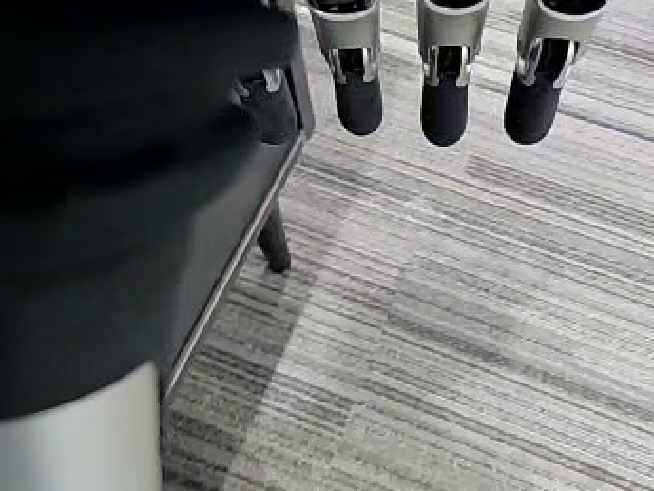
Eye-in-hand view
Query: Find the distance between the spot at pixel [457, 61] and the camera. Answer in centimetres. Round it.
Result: 18
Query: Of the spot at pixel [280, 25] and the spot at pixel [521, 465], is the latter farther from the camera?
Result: yes
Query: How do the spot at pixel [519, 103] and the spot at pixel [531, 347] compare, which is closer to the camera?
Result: spot at pixel [519, 103]
